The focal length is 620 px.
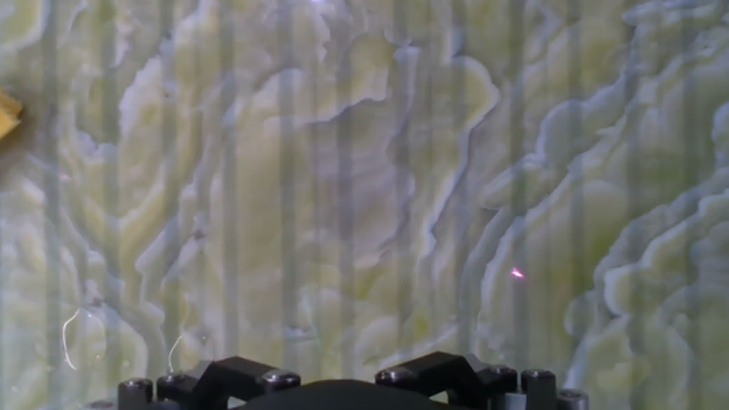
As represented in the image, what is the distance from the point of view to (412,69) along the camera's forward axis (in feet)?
1.394

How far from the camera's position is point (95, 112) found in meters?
0.418

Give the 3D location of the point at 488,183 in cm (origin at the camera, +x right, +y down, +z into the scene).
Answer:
(8.6, -1.5, 42.8)

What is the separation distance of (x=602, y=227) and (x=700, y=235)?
68 millimetres

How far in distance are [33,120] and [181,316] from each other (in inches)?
6.56

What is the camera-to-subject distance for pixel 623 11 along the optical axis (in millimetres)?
429

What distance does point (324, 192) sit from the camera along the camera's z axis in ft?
1.395

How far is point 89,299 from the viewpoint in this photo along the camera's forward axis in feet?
1.382

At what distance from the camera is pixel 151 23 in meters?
0.418

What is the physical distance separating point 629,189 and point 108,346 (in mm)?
374

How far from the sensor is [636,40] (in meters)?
0.430

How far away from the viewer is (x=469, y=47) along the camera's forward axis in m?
0.426

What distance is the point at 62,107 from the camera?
41.7 centimetres

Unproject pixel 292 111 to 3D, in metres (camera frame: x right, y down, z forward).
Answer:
(-0.050, -0.065, 0.423)

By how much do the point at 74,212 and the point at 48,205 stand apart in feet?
0.059

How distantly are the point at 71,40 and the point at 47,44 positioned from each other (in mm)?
17

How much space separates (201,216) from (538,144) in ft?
0.778

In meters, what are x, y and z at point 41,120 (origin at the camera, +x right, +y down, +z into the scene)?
(-0.220, -0.057, 0.416)
